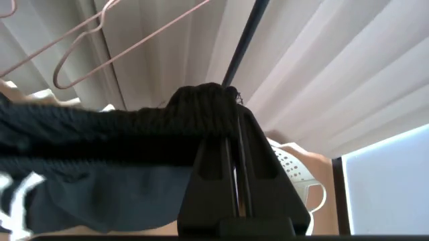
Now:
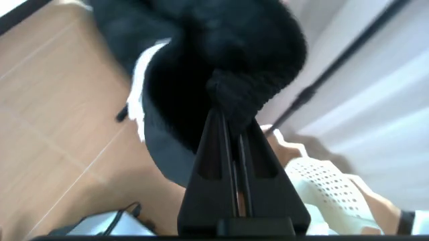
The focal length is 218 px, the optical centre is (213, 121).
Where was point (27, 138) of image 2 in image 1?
out of view
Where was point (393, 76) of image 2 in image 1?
[288, 55]
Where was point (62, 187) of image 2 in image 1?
out of view
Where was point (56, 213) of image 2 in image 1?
out of view
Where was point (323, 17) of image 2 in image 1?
[214, 16]
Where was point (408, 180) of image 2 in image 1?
[328, 134]
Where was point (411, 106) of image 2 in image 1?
[309, 76]
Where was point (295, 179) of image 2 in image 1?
hidden
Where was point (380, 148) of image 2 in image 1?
[300, 116]
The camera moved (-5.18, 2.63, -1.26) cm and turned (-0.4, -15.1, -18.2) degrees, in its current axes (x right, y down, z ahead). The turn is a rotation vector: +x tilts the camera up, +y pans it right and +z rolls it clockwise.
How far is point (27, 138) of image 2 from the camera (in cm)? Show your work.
Same point in image 1: out of view, so can't triangulate
Estimated depth ≈ 120.2 cm
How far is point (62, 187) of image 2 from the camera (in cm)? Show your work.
Same point in image 1: out of view, so can't triangulate
Estimated depth ≈ 112.9 cm
